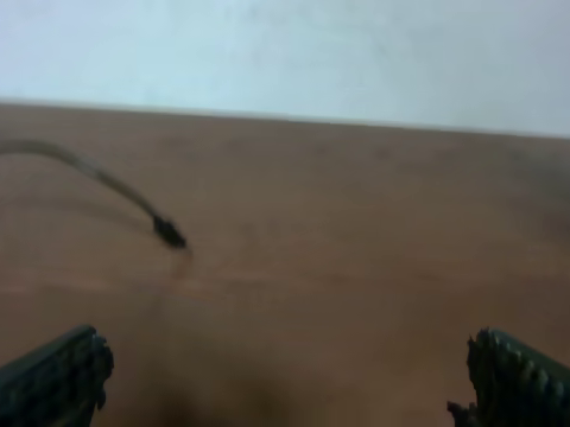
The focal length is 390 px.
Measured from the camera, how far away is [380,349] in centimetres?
27.6

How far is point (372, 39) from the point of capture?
55.4 cm

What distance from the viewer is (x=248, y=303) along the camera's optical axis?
0.972 ft

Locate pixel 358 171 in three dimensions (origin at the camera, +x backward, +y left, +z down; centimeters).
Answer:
(-49.3, -9.4, -5.4)

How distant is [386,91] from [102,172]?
42.9 centimetres

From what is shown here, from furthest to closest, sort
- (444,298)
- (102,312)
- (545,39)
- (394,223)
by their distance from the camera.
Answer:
(545,39)
(394,223)
(444,298)
(102,312)

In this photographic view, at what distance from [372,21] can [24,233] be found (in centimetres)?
49.5

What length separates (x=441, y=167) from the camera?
53.4 centimetres

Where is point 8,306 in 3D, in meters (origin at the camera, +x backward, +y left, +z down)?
(-0.266, 0.190, 0.064)

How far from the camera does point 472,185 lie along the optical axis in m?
0.50

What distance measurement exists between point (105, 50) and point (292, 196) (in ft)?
1.05

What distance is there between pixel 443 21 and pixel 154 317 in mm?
557

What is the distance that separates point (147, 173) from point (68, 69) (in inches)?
8.49

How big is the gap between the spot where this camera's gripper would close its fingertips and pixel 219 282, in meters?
0.22

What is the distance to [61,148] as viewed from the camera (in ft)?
1.46

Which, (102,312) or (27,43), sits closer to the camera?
(102,312)

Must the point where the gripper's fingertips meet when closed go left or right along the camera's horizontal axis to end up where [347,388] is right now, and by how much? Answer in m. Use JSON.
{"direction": "right", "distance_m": 0.040}

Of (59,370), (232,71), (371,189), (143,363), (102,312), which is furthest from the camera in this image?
(232,71)

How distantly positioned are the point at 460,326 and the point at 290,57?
0.42 m

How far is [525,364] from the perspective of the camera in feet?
0.24

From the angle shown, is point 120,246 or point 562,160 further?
point 562,160

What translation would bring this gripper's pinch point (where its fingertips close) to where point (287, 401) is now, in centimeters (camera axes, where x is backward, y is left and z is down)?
(-14.1, -0.1, 8.2)

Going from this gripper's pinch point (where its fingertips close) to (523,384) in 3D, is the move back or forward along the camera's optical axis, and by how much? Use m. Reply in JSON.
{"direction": "back", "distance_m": 0.022}

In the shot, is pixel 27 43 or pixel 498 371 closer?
pixel 498 371

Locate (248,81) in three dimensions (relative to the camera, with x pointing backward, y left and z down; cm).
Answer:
(-55.8, 5.2, -19.1)

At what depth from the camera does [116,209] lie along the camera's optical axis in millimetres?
369

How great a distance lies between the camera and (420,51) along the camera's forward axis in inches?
22.68
